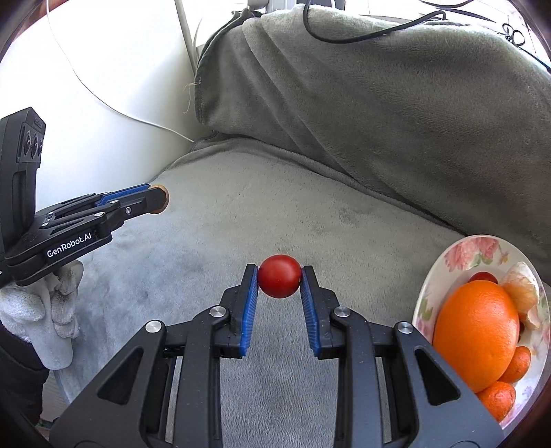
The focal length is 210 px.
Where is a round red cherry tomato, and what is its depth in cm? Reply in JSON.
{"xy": [280, 273], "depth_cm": 10.7}
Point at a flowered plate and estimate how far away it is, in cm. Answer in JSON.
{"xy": [448, 279], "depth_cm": 11.6}
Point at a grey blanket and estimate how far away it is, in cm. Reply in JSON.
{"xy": [437, 117], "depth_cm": 11.1}
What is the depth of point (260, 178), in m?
0.262
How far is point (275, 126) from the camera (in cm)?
25.9
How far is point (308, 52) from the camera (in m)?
0.145
